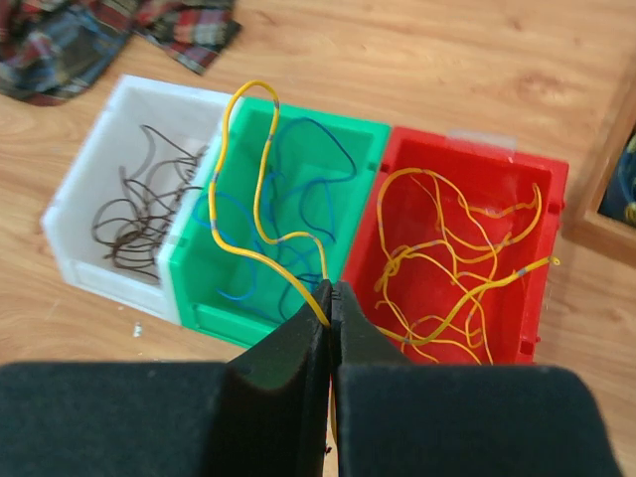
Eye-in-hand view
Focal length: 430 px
<question>How far away from the viewer does point column 431, row 68 sit?</question>
<answer>Around 39.9 centimeters.</answer>
<question>Which is nearer to the camera, would you say: point column 199, row 231 or point column 286, row 177?</question>
<answer>Point column 199, row 231.</answer>
<question>How far does point column 225, row 229 lie from the point of view of this shot?</question>
<answer>Around 34.3 centimeters.</answer>
